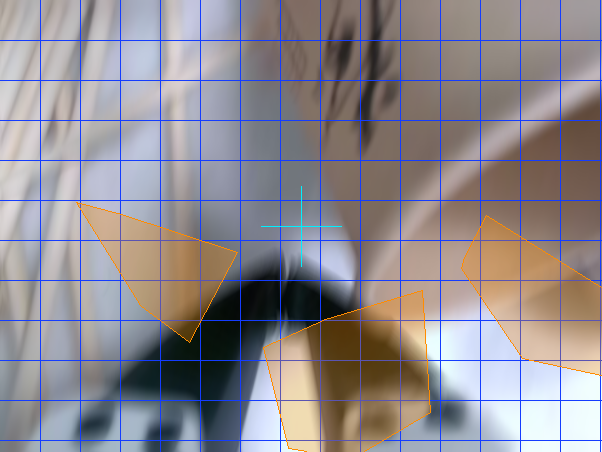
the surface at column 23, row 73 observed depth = 5.3 inches
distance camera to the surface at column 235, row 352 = 3.7 inches
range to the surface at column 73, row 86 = 5.4 inches
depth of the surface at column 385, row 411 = 3.0 inches
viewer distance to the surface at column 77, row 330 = 5.1 inches
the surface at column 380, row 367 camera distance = 3.6 inches
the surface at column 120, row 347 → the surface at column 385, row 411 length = 3.5 inches
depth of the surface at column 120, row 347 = 5.2 inches
